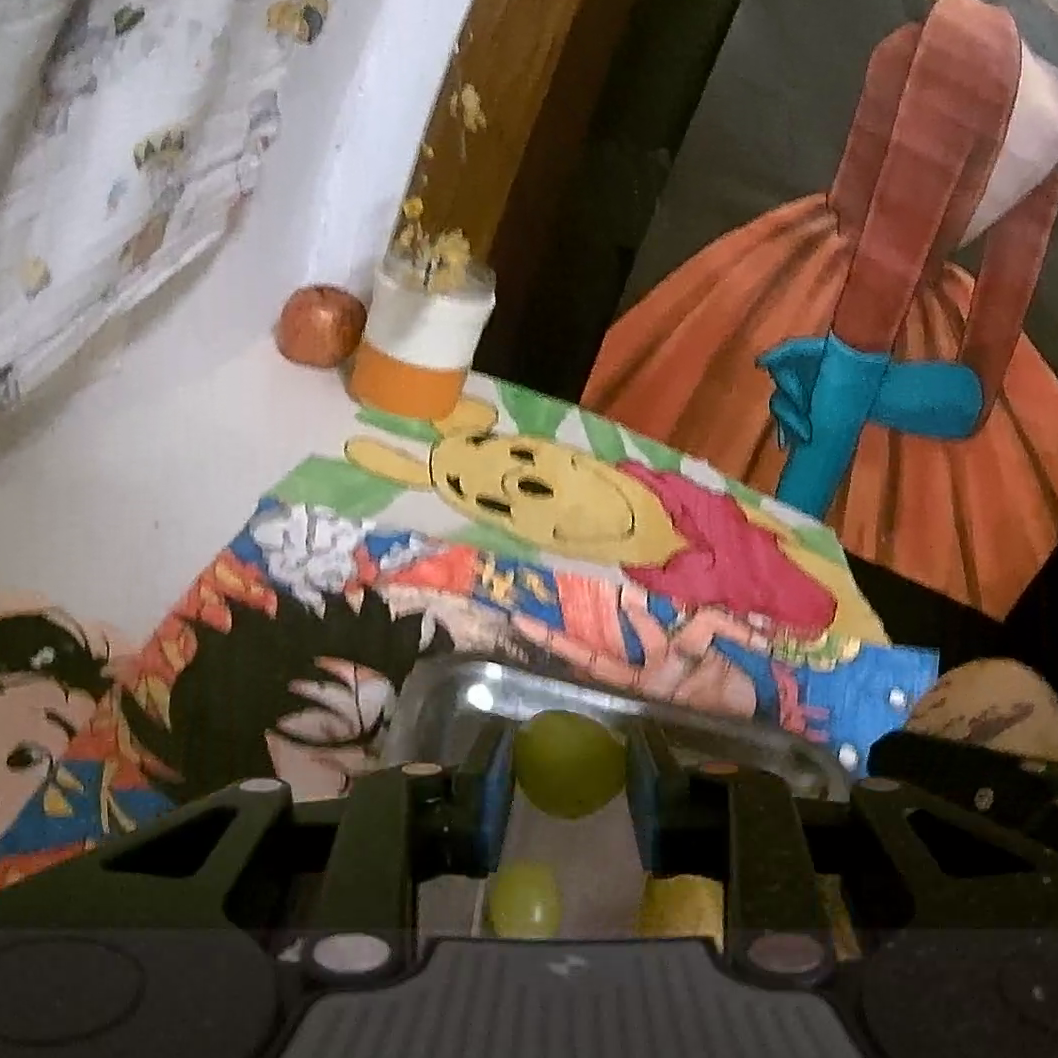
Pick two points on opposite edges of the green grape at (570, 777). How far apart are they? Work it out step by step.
Physical size ≈ 2.2 cm
Edge pixels: (570, 712), (570, 818)
Size in the image = 818 − 712 = 106 px
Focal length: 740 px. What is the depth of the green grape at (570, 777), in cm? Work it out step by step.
Depth = focal length × physical size / size in the image = 740 × 2.2 / 106 = 15.4 cm
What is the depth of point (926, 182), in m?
0.612
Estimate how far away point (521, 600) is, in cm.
35.3
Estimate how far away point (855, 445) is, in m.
0.758
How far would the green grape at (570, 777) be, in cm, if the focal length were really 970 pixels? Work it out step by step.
Depth = focal length × physical size / size in the image = 970 × 2.2 / 106 = 20.1 cm
